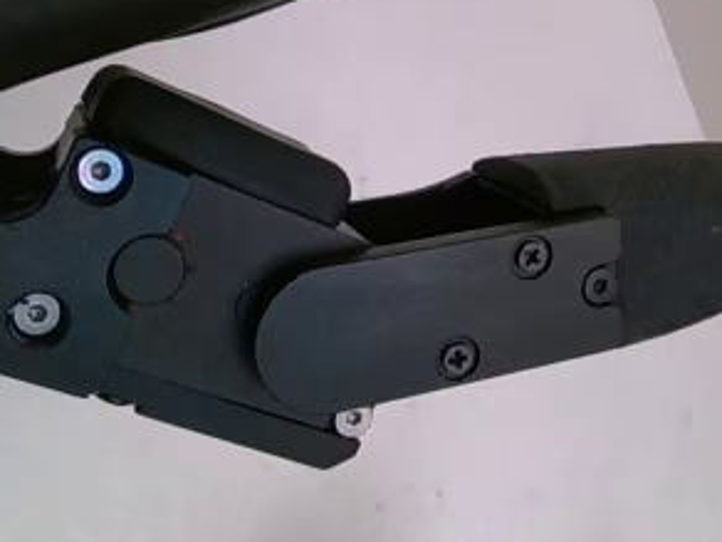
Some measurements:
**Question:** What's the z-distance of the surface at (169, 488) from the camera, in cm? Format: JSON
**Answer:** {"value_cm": 24.4}

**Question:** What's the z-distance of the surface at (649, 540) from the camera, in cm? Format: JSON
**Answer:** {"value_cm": 47.6}

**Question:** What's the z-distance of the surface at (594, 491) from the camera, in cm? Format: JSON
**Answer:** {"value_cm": 43.9}

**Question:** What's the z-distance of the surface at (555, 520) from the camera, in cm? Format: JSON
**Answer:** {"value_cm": 40.6}

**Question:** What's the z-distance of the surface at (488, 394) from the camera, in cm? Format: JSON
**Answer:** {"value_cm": 38.1}

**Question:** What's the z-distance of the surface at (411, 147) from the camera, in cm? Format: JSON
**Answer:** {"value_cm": 37.3}

